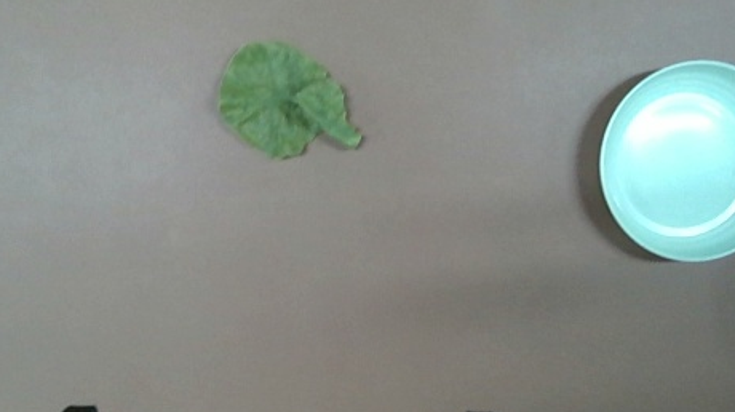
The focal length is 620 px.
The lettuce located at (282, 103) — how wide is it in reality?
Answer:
My estimate is 14.2 cm.
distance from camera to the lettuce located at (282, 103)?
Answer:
Approximately 61.2 cm.
